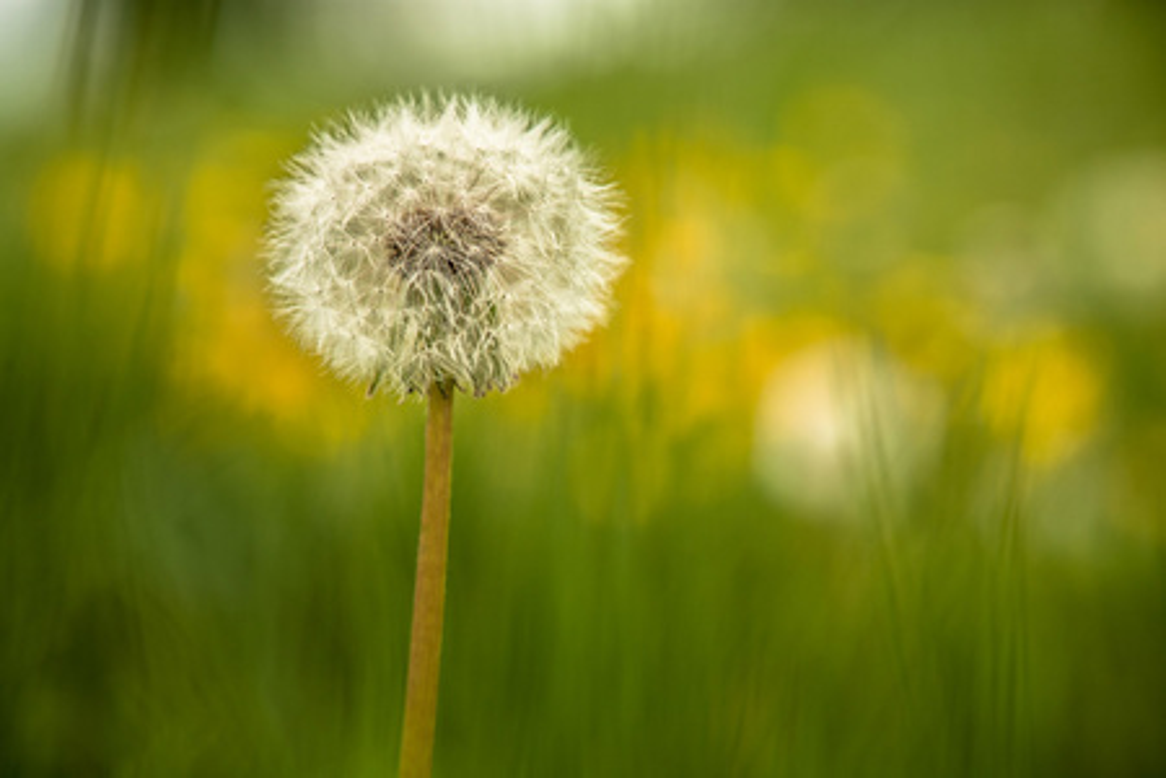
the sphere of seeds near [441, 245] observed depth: 18 centimetres
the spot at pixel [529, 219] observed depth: 18 centimetres
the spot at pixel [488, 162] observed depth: 18 centimetres
